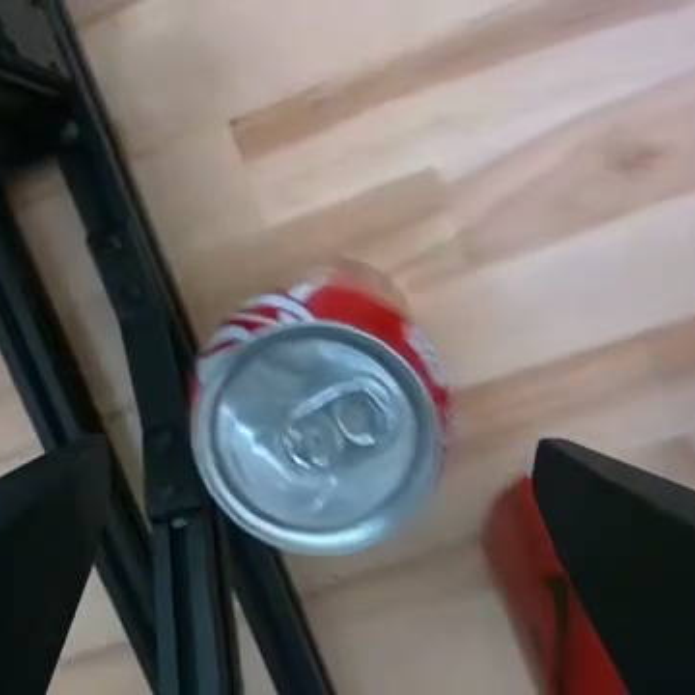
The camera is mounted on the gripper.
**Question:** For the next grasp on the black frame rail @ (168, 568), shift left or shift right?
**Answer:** Left, as far as I can tell.

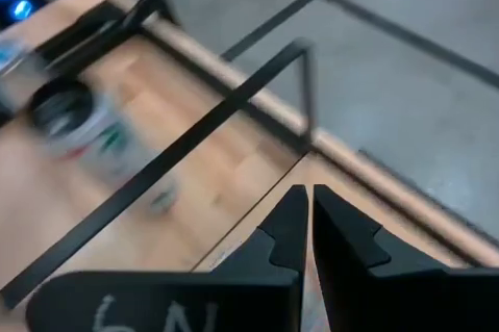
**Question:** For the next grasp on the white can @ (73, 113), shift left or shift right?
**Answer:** Left, as far as I can tell.

